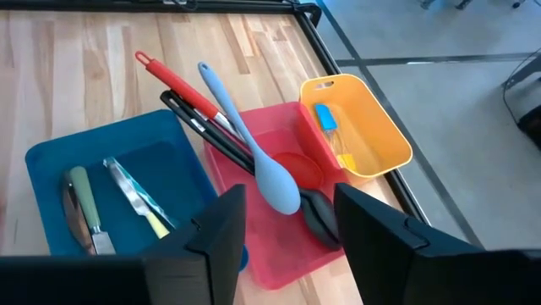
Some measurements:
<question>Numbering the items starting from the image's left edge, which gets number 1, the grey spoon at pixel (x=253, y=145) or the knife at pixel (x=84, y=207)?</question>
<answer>The knife.</answer>
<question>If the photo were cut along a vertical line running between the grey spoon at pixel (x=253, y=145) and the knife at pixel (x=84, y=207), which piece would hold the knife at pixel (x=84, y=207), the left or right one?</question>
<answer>Left.</answer>
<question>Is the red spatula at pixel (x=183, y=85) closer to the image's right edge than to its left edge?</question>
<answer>No.</answer>
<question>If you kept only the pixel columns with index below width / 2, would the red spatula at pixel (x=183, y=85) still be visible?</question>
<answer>Yes.</answer>
